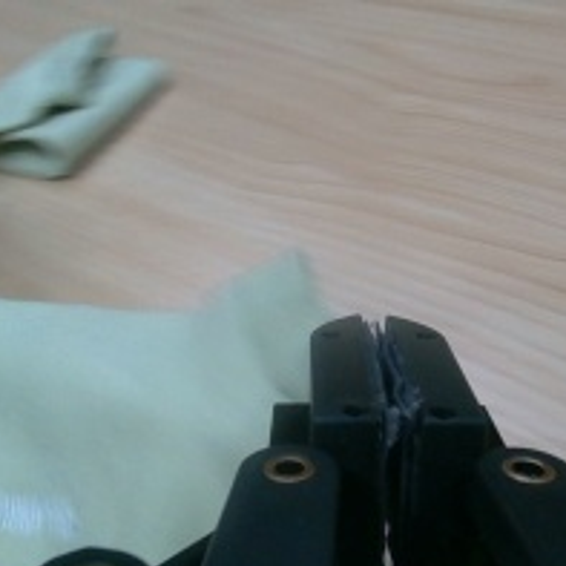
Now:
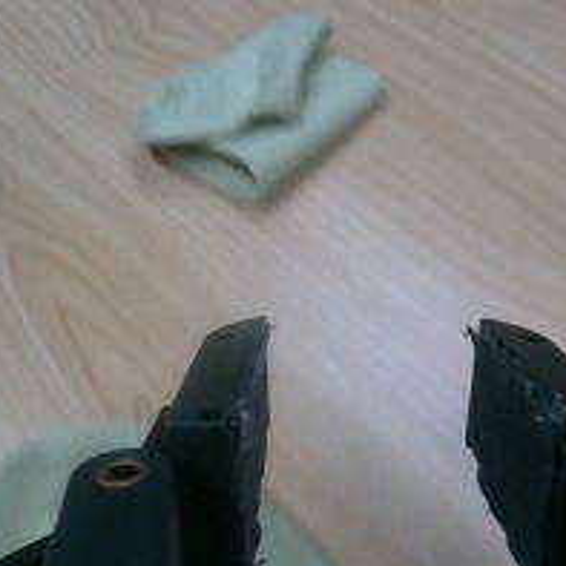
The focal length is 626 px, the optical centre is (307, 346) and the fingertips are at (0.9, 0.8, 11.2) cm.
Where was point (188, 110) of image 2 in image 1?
out of view
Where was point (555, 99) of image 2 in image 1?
[306, 54]
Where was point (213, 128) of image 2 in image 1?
[8, 122]
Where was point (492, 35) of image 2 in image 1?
[255, 23]
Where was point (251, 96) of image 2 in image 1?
[40, 91]
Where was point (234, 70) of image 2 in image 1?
[24, 79]
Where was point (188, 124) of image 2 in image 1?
out of view
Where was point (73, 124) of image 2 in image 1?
out of view
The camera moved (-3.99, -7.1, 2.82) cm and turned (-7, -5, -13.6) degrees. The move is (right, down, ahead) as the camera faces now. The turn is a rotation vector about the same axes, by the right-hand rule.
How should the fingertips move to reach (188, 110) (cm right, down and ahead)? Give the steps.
In image 1: out of view, so can't triangulate
Estimated depth: about 23.2 cm
Right of the camera = (x - centre x) * depth / focal length = (188 - 307) * 23.2 / 626 = -4.4 cm
Down from the camera = (y - centre y) * depth / focal length = (110 - 346) * 23.2 / 626 = -8.7 cm
From the fingertips = (right, down, depth) - fingertips = (-4.4, -8.7, 23.2) - (0.9, 0.8, 11.2) = (-5.3, -9.5, 12.0) cm
Between the fingers? no
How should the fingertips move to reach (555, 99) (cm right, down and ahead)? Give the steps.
In image 1: (306, 54)
Lens distortion: small
Corrected for the turn = (306, 54) rotated by (7, 5, 13.6) degrees = (446, -32)
Parallax in y = -32 - 99 = -131 px
Pixels from centre = -32 - 346 = -378 px
Depth = (focal length * move down - pixels from centre * move ahead) / parallax = (626 * (-7.1) - (-378) * 2.82) / (-131) = (-4444.6 - (-1065.96)) / (-131) = -3378.64 / (-131) = 25.8 cm
Right of the camera: about 10.3 cm
Down from the camera: about -10.3 cm
From the fingertips = (right, down, depth) - fingertips = (10.3, -10.3, 25.8) - (0.9, 0.8, 11.2) = (9.4, -11.1, 14.6) cm
Between the fingers? no
